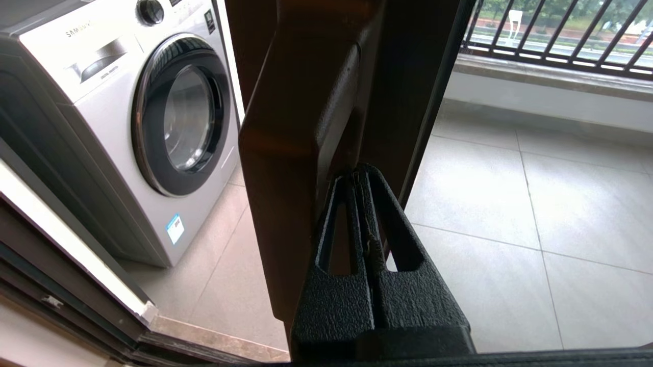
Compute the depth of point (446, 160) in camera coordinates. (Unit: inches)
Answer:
62.1 in.
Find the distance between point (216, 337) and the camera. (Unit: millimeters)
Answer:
1031 mm.
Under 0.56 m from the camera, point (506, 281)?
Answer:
No.
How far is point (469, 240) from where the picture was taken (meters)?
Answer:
1.286 m.
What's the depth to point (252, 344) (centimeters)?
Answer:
102.1 cm.
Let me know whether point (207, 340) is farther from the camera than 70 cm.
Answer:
Yes.
